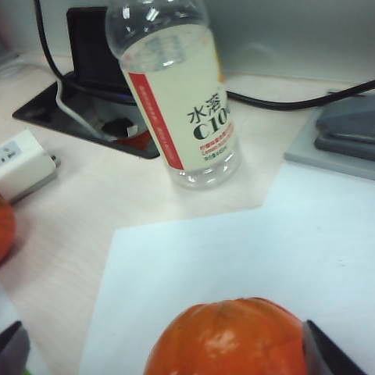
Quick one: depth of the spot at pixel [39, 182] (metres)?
0.343 metres.
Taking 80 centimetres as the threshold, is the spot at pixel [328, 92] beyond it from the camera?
No.
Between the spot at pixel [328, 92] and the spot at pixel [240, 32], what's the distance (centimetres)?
10.6 centimetres.
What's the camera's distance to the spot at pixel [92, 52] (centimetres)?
46.8 centimetres.
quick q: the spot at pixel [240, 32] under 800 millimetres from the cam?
Yes.
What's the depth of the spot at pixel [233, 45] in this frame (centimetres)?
37.2 centimetres.
